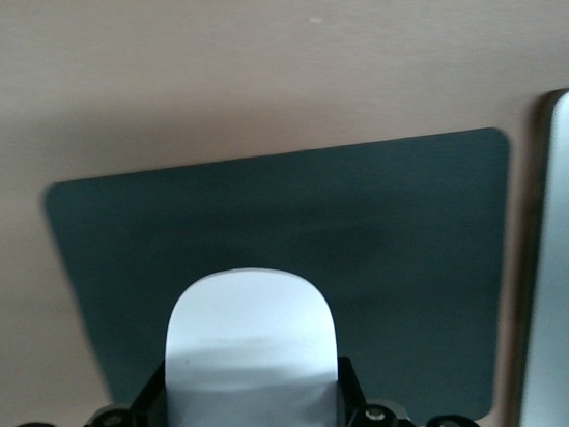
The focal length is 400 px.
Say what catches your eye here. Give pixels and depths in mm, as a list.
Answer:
- white oval mouse (250,356): 139 mm

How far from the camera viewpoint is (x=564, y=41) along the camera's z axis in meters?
0.17

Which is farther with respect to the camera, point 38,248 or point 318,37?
point 38,248

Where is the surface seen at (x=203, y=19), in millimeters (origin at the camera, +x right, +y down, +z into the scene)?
(-32, -76, 159)

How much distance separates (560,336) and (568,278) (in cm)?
3.4

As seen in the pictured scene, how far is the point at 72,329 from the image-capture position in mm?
199

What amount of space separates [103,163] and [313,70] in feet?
0.32

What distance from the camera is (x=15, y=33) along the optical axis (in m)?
0.16

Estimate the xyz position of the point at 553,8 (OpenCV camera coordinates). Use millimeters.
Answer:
(107, -81, 162)

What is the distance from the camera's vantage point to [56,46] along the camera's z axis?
16.0cm

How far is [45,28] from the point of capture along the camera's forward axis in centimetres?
15.8

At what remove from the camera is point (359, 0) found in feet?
0.52

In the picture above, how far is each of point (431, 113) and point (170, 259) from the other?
0.14 m

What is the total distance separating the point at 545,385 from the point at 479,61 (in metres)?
0.18

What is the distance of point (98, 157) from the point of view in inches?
6.85

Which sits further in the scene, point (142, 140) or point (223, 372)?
point (142, 140)

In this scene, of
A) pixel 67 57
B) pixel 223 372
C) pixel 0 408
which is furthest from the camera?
pixel 0 408

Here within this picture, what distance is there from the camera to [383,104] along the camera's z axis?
0.561 ft
